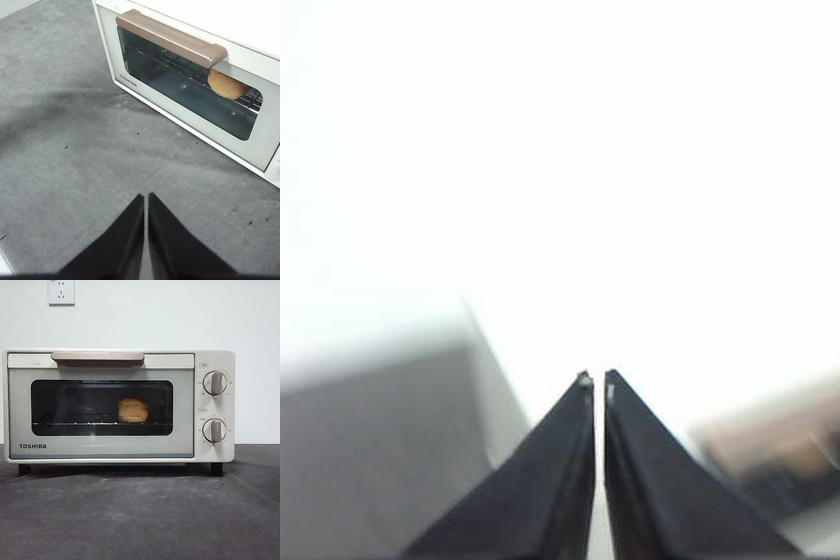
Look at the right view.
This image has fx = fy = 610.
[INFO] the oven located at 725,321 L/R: right
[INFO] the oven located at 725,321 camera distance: 406mm
